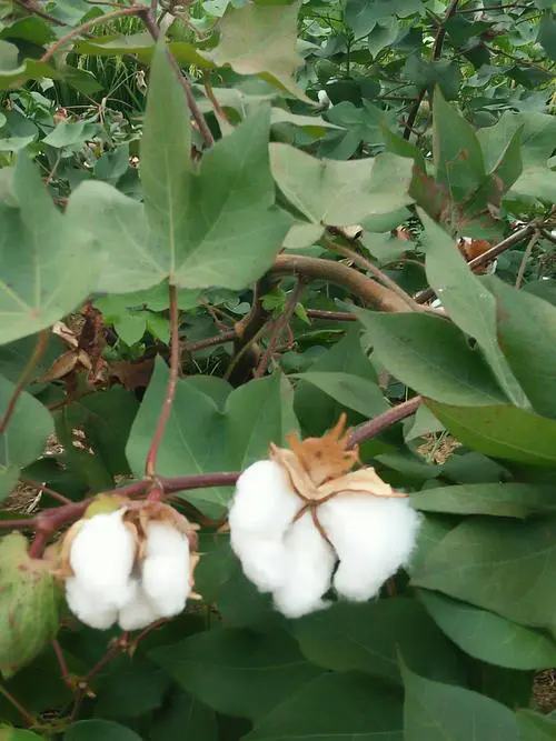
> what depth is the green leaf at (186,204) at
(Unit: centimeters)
I'd say 46.6cm.
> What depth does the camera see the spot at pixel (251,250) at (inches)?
Close to 18.1in.
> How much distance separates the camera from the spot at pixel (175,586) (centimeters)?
The spot at pixel (175,586) sits about 38.4cm away.
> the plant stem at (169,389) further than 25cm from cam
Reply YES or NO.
YES.
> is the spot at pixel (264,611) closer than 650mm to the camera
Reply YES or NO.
YES.
